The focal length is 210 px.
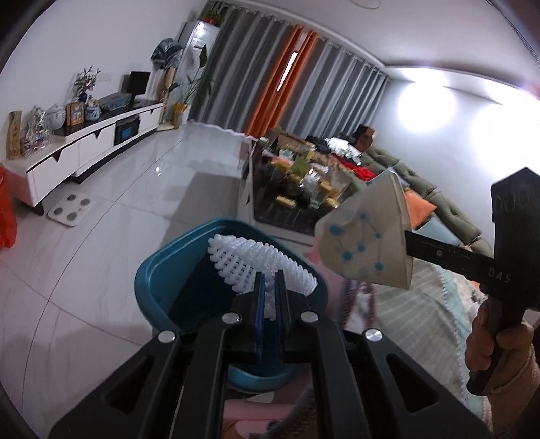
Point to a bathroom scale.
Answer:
(69,211)

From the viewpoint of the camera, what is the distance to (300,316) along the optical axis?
7.9 cm

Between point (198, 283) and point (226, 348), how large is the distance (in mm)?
253

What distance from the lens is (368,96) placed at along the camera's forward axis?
288.9 centimetres

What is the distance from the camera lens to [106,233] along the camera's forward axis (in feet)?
2.843

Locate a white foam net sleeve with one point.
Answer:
(260, 263)

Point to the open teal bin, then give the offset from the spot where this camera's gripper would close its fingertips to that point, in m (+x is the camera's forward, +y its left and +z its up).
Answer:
[159, 280], offset (0.065, 0.121, -0.026)

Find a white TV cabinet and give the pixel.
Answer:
[78,145]

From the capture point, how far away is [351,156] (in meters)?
2.657

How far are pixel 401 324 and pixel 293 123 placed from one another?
357.8 cm

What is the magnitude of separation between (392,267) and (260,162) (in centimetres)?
121.2

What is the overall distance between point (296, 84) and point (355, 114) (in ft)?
3.869

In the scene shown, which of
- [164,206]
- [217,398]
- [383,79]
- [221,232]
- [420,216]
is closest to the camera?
[217,398]

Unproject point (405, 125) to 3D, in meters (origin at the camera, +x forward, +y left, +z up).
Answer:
(2.396, -2.034, 1.506)

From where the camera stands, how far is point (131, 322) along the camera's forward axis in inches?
24.65

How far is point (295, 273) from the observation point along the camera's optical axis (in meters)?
0.148

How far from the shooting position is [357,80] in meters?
2.736

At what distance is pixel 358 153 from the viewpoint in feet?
9.224

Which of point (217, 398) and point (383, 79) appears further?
point (383, 79)

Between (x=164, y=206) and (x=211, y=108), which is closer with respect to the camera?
(x=164, y=206)

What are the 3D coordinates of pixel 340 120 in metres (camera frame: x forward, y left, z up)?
(3.210, -1.220, 1.844)

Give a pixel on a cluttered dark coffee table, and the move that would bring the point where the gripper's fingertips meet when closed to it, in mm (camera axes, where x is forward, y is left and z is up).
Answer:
(304,189), offset (927, -170, 216)
